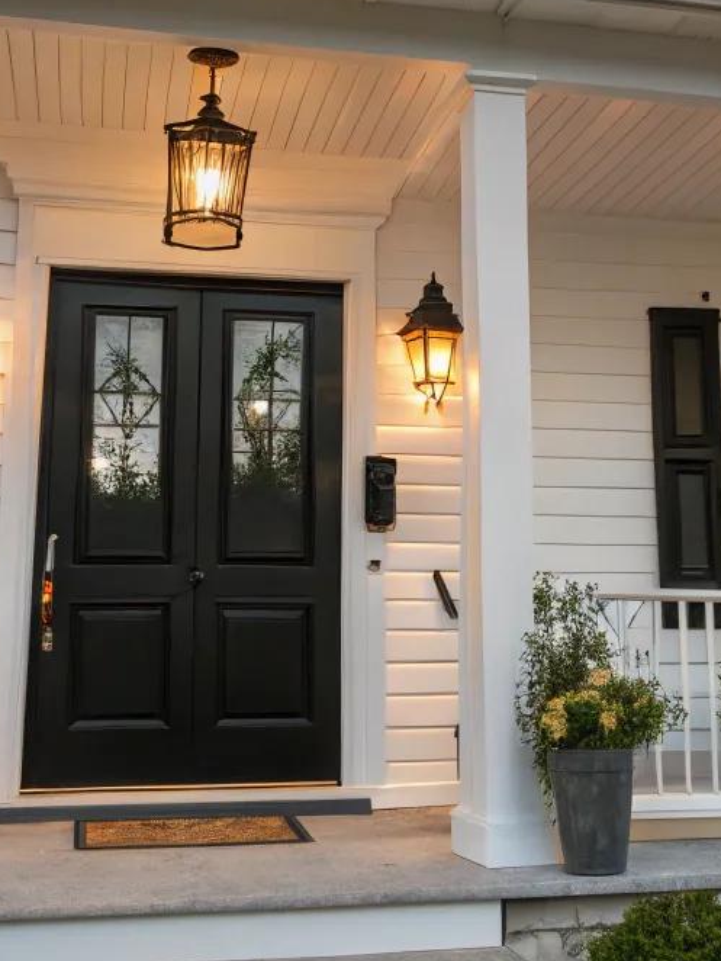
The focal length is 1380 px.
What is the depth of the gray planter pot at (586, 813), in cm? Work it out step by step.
Edge pixels: (591, 749), (591, 877)
True size ≈ 37.6 cm
Size in pixels = 877 − 749 = 128 px
Distance from the camera = focal length × true size ÷ size in pixels = 1380 × 37.6 ÷ 128 = 405.4 cm
